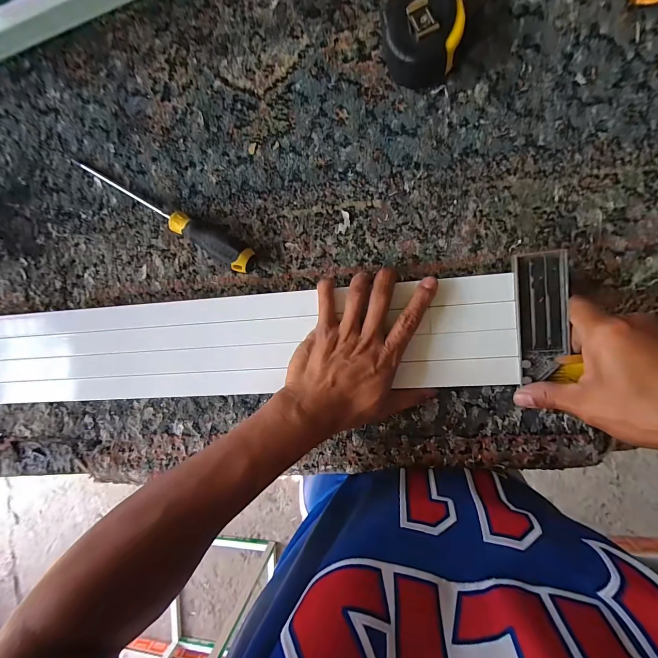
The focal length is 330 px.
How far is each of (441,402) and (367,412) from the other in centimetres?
8.8

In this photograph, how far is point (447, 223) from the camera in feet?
1.06

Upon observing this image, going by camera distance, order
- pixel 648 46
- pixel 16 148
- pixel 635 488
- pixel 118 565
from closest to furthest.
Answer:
pixel 118 565 < pixel 648 46 < pixel 16 148 < pixel 635 488

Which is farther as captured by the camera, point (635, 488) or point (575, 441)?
point (635, 488)

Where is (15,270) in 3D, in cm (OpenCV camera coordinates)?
(-37.9, -7.1, 39.7)

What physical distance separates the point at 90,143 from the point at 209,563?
5.352 ft

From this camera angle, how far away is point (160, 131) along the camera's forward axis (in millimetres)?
363

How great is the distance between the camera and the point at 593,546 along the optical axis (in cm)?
23.8

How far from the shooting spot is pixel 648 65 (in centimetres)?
28.9

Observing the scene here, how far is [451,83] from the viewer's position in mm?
315

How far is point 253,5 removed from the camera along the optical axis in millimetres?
340

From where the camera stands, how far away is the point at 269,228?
350 mm

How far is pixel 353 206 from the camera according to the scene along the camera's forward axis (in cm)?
33.5

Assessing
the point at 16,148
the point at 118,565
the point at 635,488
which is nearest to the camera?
the point at 118,565

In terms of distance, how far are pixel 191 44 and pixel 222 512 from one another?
0.46 m

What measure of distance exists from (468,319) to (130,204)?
15.06 inches

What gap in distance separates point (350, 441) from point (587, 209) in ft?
1.03

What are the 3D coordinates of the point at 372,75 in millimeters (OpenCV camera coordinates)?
(43, -251, 325)

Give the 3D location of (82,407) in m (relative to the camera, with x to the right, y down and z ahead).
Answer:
(-0.295, 0.094, 0.393)

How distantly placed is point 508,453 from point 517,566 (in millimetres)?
115

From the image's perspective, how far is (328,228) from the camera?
0.34 m

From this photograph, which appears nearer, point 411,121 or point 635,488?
point 411,121

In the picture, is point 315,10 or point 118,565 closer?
point 118,565
